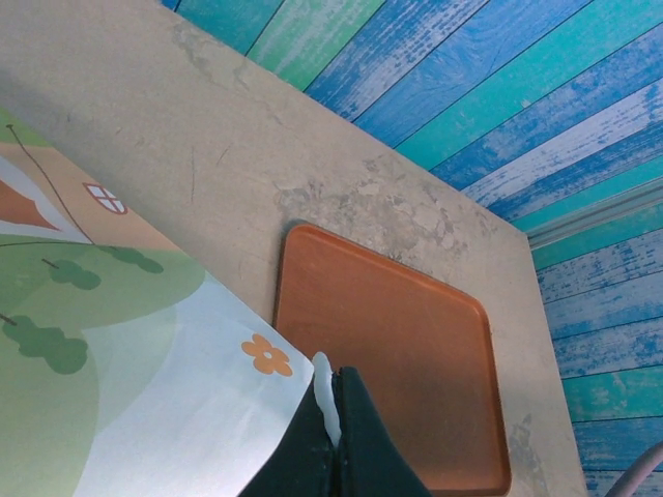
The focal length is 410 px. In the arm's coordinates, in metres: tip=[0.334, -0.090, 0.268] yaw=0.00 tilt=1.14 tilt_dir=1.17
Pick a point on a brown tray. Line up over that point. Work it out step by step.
Brown tray: at (399, 362)
Spot straight below the gripper: (90, 447)
Error right in the picture: about 0.306 m
Error up in the picture: about 0.104 m
Picture right, in the arm's axes = (cos(yaw), sin(yaw)) = (cos(0.00), sin(0.00)) = (1.000, 0.000)
Picture up, in the arm's axes = (-sin(yaw), cos(yaw)) = (0.000, 1.000)
Move = error right * picture right + error up * picture up = 0.306 * (1.000, 0.000) + 0.104 * (0.000, 1.000) = (0.306, 0.104) m
Target = tip + move = (0.334, -0.090) + (0.306, 0.104) = (0.640, 0.014) m
Length of the move = sqrt(0.306^2 + 0.104^2) = 0.323 m
Already lined up (within 0.02 m)? 0.323 >= 0.02, so no
